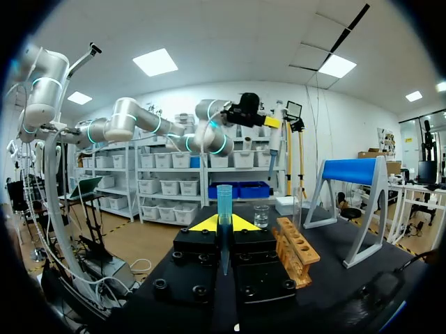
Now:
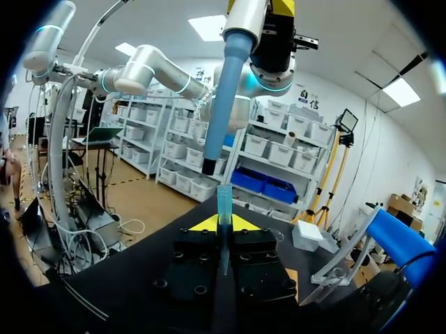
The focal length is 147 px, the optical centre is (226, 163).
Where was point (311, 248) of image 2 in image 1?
[293, 211]
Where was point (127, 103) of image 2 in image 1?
[90, 154]
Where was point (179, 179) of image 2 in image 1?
[162, 211]
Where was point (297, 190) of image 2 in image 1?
[270, 183]
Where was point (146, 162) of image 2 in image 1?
[126, 206]
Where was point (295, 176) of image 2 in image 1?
[263, 172]
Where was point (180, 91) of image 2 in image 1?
[154, 131]
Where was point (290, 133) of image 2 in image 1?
[246, 138]
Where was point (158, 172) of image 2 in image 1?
[141, 212]
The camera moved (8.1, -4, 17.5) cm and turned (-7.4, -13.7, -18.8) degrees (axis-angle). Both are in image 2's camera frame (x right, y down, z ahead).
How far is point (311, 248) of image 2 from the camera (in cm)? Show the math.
In image 1: (293, 211)
Lens distortion: too large to triangulate
Depth ≈ 42.0 cm
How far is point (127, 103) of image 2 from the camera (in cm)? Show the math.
In image 1: (90, 154)
Lens distortion: too large to triangulate
Depth ≈ 294.2 cm
